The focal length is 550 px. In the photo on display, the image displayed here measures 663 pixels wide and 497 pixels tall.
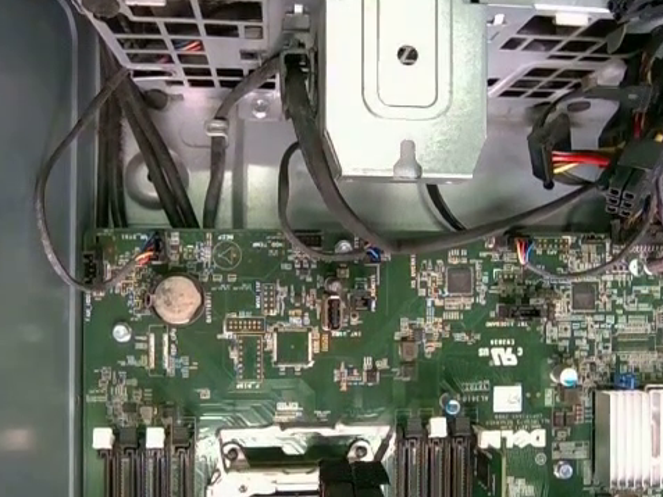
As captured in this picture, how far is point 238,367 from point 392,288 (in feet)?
0.247

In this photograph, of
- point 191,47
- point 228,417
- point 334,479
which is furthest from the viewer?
point 228,417

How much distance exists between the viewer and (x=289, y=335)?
0.237m

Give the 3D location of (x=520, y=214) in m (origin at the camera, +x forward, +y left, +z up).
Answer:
(0.240, -0.082, 0.015)

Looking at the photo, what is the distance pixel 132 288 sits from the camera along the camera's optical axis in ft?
0.757

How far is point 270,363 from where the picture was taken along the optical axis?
0.772ft

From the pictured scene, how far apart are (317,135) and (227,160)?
96 millimetres

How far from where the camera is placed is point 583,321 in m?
0.251

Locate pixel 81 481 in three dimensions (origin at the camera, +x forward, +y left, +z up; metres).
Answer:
(0.222, 0.105, -0.097)

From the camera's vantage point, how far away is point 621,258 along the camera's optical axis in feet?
0.835

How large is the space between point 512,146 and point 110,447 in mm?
222

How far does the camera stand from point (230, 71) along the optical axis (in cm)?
22.4

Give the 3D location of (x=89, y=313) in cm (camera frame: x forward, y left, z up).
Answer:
(22.8, 10.2, -2.7)

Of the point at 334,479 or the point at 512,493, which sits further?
the point at 512,493

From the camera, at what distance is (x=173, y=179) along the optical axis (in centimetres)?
24.3

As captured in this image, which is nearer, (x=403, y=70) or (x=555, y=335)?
(x=403, y=70)

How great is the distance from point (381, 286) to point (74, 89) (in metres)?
0.152

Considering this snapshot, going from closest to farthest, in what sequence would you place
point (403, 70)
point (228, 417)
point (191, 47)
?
point (403, 70), point (191, 47), point (228, 417)

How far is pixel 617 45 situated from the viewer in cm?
18.5

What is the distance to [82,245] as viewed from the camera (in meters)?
0.228

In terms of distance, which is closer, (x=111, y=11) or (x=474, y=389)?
(x=111, y=11)

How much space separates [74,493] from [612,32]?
0.267 metres

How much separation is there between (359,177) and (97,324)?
13.6 centimetres
